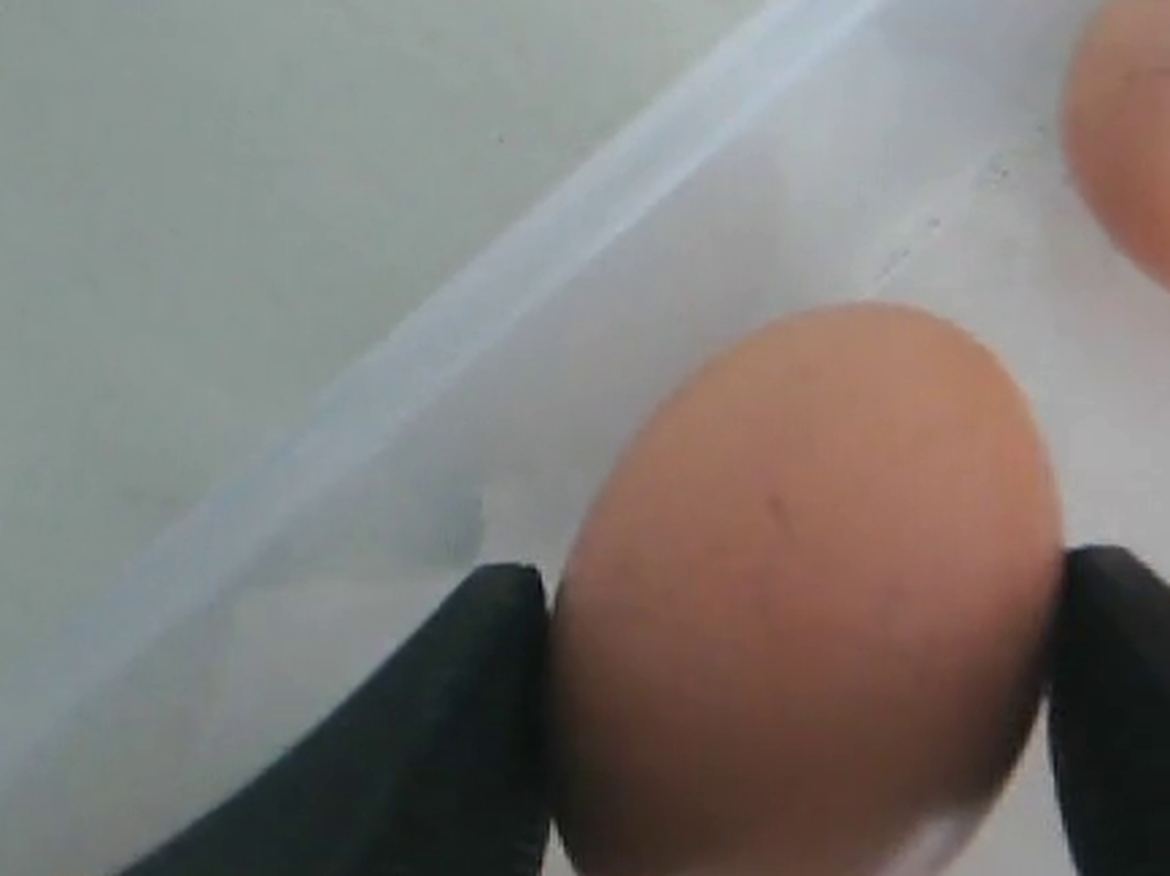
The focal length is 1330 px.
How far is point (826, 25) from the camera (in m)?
0.163
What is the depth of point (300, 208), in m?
0.165
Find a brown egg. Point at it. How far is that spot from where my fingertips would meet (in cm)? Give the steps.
Where the fingertips would meet: at (797, 660), depth ≈ 12.0 cm
Brown egg: at (804, 602), depth ≈ 9.8 cm
Forward = object depth - fingertip depth = 9.8 - 12.0 = -2.2 cm
Right of the fingertips ≈ 0.0 cm
Down from the fingertips ≈ -1.0 cm
Distance = √(forward² + right² + down²) = √((-2.2)² + 0.0² + (-1.0)²) = 2.4 cm
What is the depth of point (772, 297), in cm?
15.5
